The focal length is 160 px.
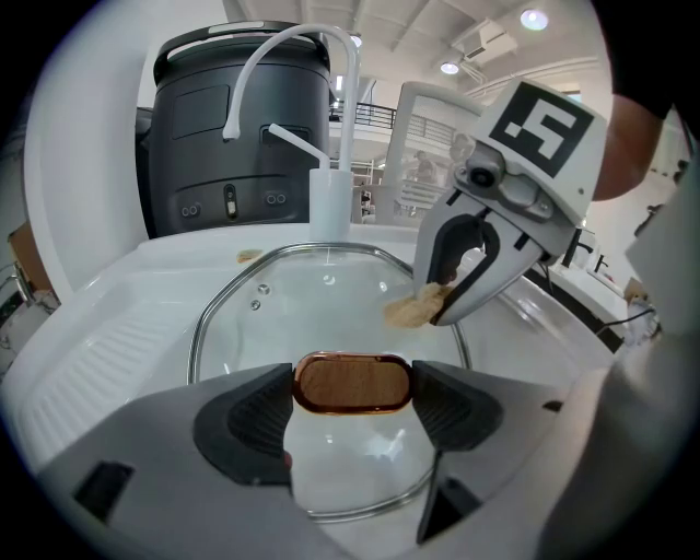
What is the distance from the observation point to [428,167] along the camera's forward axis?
44.9 centimetres

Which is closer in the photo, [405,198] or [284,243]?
[284,243]

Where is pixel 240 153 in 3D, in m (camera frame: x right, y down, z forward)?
(-0.271, -0.310, 0.299)

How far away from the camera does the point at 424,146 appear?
402 mm

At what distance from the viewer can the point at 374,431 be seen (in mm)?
172

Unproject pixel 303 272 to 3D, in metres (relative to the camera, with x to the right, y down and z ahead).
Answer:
(-0.063, -0.009, 0.215)

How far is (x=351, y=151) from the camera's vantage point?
6.85 inches

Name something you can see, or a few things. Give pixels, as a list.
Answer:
- clear round glass pot lid [329,301]
- curved tap [349,116]
- bulky bin [219,141]

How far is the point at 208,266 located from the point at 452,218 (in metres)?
0.308

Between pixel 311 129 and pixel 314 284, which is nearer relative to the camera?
pixel 314 284

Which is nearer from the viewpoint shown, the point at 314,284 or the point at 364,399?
the point at 364,399

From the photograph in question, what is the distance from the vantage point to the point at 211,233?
9.77 inches

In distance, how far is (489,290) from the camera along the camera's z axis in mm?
101

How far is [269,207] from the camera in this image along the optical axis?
395 millimetres

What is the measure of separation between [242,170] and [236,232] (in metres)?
0.210

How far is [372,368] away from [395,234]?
26.6 cm

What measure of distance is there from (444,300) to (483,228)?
6.6 cm

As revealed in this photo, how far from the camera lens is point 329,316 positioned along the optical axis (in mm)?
246
